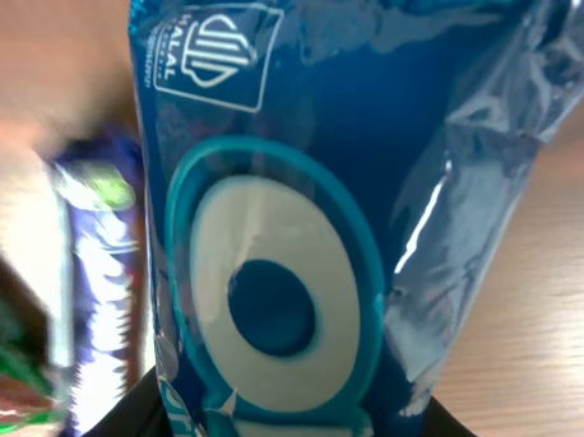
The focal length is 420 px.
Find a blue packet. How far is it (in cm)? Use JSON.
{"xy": [98, 185], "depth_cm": 13.4}
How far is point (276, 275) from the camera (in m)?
0.06
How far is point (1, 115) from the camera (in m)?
0.15
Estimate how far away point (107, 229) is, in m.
0.14
